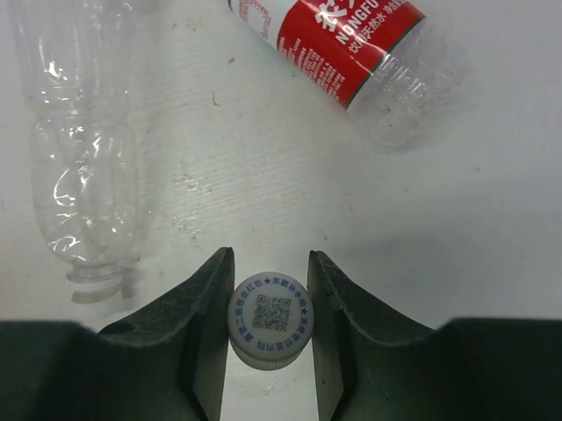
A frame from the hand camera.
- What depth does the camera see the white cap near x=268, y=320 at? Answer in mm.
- 122mm
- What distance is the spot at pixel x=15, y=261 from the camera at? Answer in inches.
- 10.3in
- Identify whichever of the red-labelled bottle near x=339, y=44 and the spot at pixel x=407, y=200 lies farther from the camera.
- the spot at pixel x=407, y=200
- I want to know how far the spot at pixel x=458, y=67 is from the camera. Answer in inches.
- 7.8in
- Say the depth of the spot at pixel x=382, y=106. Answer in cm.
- 20.3cm
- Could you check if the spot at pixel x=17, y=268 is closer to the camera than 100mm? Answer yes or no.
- no
